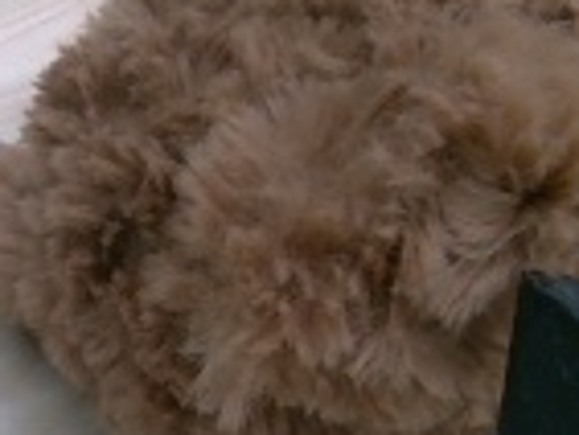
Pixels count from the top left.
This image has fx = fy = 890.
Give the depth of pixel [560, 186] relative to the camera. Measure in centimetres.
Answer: approximately 11.5 centimetres
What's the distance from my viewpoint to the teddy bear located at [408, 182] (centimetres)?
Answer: approximately 12.2 centimetres
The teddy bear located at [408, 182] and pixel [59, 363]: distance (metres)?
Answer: approximately 0.081 metres
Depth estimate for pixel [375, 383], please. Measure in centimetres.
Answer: approximately 12.5 centimetres
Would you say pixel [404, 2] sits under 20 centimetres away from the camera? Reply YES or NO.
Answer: YES
